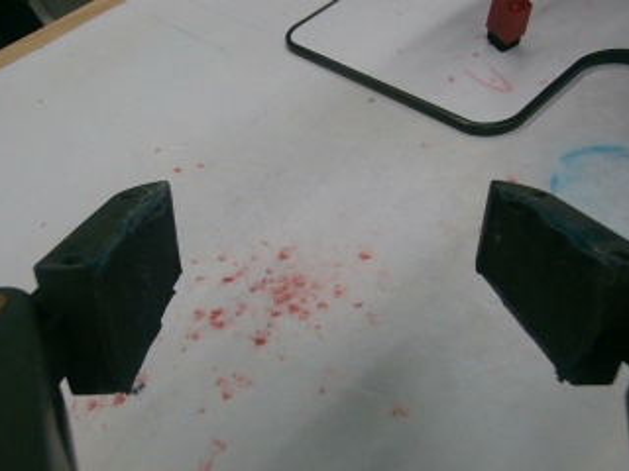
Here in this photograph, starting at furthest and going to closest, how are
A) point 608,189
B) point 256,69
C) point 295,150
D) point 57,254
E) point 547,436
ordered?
1. point 256,69
2. point 295,150
3. point 608,189
4. point 547,436
5. point 57,254

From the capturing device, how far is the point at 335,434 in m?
0.13

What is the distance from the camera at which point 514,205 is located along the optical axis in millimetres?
78

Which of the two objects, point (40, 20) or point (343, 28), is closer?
point (343, 28)

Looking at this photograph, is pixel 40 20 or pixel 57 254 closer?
pixel 57 254

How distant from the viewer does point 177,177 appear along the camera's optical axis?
0.21 metres

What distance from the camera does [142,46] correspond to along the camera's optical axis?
0.30m

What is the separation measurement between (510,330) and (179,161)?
16.9cm

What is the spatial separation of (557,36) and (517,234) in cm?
19.3

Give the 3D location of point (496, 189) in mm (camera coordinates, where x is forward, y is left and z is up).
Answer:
(83, -35, 9)

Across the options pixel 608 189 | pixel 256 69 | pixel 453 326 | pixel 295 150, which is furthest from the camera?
pixel 256 69

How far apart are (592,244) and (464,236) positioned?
0.10 m

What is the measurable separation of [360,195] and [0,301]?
0.450ft

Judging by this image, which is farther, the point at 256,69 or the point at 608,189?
the point at 256,69

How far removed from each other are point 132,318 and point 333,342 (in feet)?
0.26

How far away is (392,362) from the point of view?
5.44 inches

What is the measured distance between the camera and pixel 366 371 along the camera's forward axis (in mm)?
138

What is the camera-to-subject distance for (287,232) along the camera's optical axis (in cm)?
17.8

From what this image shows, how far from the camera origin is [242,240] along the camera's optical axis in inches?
7.07

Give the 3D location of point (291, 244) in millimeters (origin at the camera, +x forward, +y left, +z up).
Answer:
(174, 9, -4)

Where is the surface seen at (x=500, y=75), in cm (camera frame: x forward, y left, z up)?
(20.7, -9.0, 7.8)

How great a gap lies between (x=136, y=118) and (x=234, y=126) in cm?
6.7

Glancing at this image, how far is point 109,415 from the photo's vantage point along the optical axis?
0.471ft
